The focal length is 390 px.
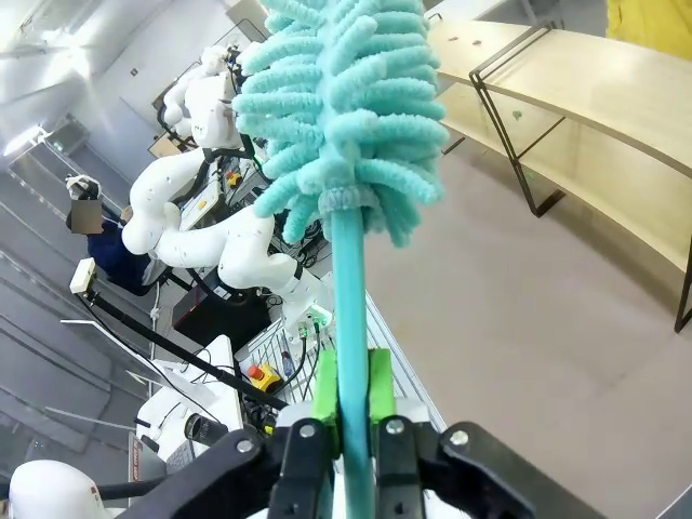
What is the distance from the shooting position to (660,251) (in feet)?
1.35

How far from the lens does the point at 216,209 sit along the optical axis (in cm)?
260.3

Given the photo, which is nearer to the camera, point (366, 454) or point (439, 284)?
point (366, 454)

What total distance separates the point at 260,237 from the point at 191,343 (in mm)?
2481

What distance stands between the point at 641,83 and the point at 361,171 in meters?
0.48

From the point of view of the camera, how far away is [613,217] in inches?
19.20

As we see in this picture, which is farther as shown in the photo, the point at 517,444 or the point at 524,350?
the point at 524,350

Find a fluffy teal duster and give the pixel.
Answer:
(344,108)

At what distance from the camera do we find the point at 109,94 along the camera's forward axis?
5.11 metres

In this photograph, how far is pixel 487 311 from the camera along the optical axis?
2.404 ft

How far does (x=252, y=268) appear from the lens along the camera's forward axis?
0.98 m

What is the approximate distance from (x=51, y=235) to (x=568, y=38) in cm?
488.3

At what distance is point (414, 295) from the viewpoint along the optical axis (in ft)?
2.85

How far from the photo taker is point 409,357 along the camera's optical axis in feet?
2.55

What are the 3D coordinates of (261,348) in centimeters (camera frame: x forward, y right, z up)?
(131.4, -31.2, -28.6)

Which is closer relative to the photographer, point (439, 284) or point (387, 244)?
point (439, 284)

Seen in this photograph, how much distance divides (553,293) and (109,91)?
268.23 inches

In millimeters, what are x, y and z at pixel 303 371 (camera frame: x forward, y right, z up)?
(1124, -142, -310)
